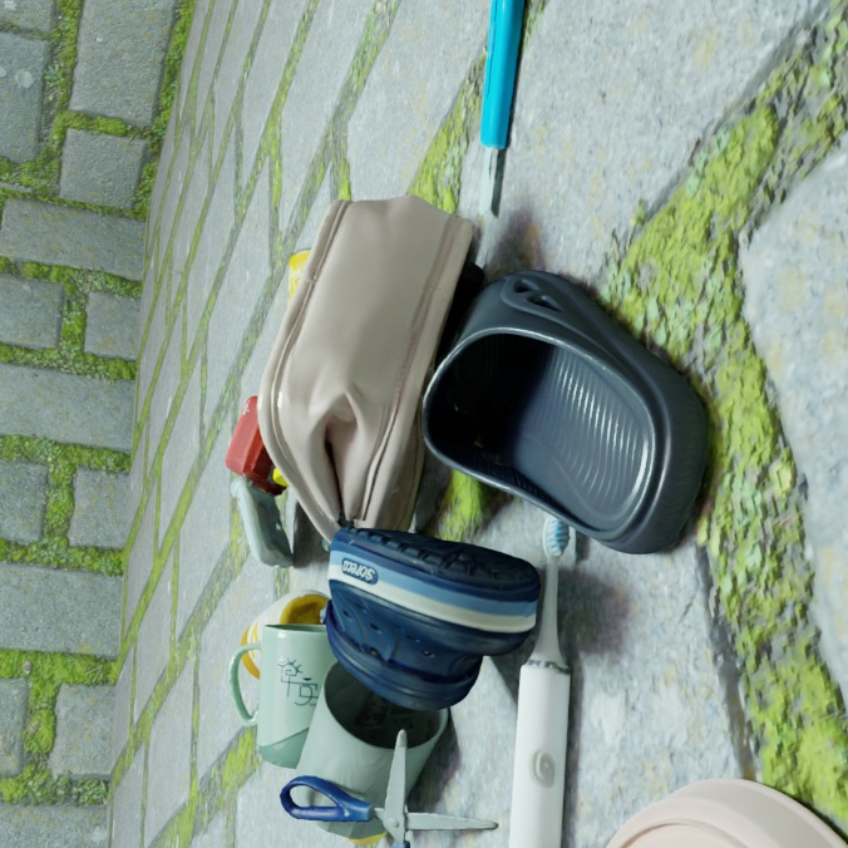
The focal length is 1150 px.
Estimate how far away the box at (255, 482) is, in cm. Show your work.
Edges: (240, 414), (291, 565)
Actual size parallel to the image plane: about 15.4 cm
Size in pixels = sqrt((291 - 240)^2 + (565 - 414)^2) = 159 px
Distance from the camera = focal length * actual size / size in pixels = 1150 * 15.4 / 159 = 111.4 cm
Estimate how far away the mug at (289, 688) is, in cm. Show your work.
Edges: (315, 625), (265, 761)
Actual size parallel to the image plane: about 11.6 cm
Size in pixels = sqrt((315 - 265)^2 + (761 - 625)^2) = 145 px
Distance from the camera = focal length * actual size / size in pixels = 1150 * 11.6 / 145 = 92.0 cm
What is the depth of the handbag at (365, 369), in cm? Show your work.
Edges: (400, 196), (326, 540)
Actual size parallel to the image plane: about 22.9 cm
Size in pixels = sqrt((400 - 326)^2 + (540 - 196)^2) = 352 px
Distance from the camera = focal length * actual size / size in pixels = 1150 * 22.9 / 352 = 74.8 cm
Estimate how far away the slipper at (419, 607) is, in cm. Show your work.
Edges: (323, 618), (537, 618)
Actual size parallel to the image plane: about 12.3 cm
Size in pixels = 537 - 323 = 214 px
Distance from the camera = focal length * actual size / size in pixels = 1150 * 12.3 / 214 = 66.1 cm
